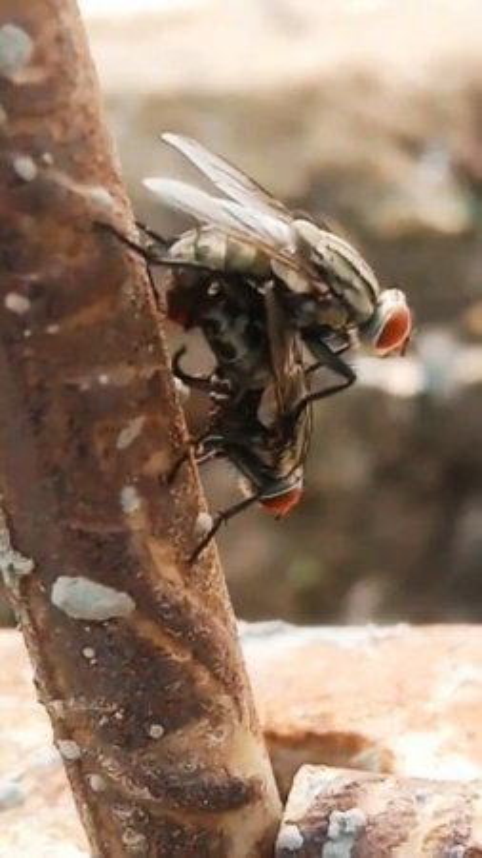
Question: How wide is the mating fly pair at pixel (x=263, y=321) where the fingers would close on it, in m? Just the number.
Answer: 0.008

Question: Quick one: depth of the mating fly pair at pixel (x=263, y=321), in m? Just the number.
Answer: 0.103

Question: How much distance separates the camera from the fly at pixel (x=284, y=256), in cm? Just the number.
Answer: 10.2

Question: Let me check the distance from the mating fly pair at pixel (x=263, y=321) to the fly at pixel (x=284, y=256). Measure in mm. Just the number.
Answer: 3

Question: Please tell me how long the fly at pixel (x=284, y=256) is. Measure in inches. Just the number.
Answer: 0.4

